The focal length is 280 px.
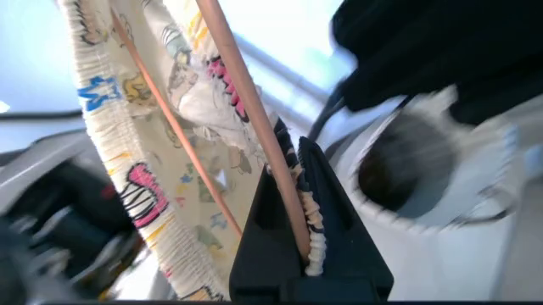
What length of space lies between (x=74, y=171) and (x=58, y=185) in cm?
4.9

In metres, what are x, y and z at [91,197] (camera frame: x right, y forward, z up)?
(-0.462, 0.699, -0.117)

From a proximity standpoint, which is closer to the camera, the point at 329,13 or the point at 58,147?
the point at 58,147

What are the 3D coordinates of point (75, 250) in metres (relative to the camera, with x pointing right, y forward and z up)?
(-0.482, 0.667, -0.241)

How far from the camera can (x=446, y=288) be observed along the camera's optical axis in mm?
1158

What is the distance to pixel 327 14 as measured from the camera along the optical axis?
1.18 metres

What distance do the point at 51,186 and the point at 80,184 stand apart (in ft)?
0.20

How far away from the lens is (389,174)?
1.15 m

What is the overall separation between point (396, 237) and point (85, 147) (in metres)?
1.16

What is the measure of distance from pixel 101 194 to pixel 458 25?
0.84 meters

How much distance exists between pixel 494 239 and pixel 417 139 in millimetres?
672

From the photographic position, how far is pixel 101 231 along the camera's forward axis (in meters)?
0.70

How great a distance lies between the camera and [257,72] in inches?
43.54

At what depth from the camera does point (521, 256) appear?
123.5 cm

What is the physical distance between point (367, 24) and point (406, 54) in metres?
0.17

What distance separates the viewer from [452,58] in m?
0.45

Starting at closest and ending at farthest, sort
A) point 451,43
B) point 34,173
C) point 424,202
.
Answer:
point 451,43 → point 34,173 → point 424,202

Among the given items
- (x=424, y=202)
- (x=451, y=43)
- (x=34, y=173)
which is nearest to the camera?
(x=451, y=43)

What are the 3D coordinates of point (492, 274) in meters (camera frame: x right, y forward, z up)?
(0.986, 1.206, -0.541)

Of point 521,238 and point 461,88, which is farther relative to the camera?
point 521,238

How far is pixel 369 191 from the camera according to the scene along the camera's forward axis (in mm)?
1137

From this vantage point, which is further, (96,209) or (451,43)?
(96,209)

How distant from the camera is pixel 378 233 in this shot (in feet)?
3.71
